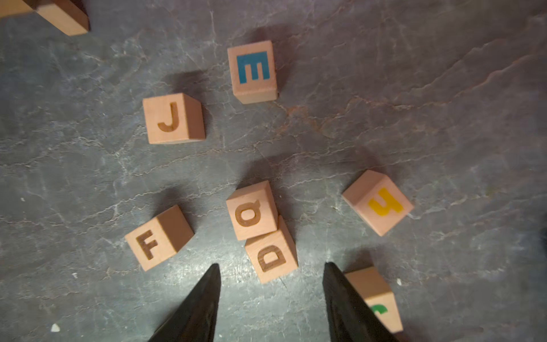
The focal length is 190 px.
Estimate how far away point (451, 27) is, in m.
0.14
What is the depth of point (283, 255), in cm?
13.5
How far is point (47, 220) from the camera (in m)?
0.18
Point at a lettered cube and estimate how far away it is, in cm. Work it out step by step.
Position in the image: (158, 239)
Opposite edges: (150, 220), (172, 255)
Span in pixels = sqrt((172 - 150)**2 + (255 - 220)**2) = 41 px
Physical span ~ 2.9 cm
Distance from the camera = focal length * physical span / span in pixels = 190 * 2.9 / 41 = 13.4 cm
